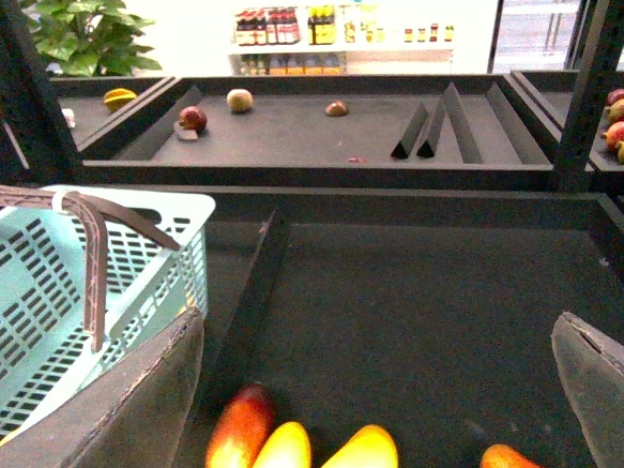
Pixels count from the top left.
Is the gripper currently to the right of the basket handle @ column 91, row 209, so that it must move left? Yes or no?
Yes

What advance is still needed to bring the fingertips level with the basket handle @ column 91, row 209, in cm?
About 25.9 cm

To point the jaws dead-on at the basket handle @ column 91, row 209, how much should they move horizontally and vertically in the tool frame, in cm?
23.3 cm left, then 10.3 cm down

